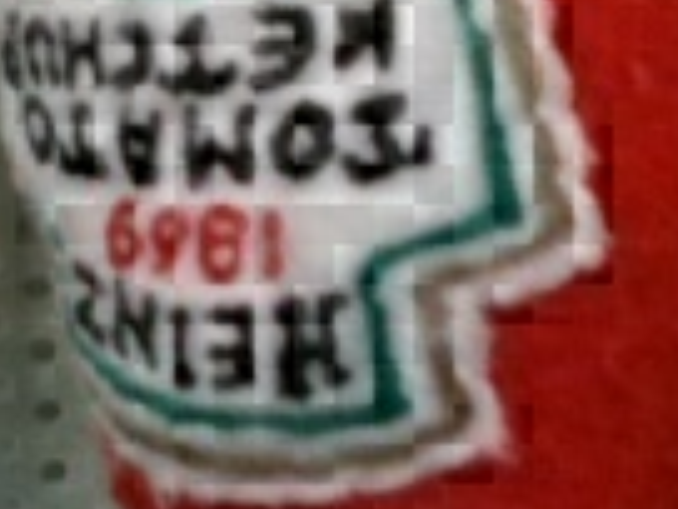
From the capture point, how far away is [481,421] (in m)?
0.125

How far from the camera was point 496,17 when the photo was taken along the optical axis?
4.50 inches

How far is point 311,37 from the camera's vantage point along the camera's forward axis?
0.114 meters

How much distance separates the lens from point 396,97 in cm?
11.5

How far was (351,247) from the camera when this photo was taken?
0.119 m

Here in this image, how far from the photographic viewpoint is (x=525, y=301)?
0.122 metres

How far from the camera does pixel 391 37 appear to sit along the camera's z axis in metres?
0.114

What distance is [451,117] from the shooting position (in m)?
0.116

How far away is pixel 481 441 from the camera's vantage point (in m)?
0.126
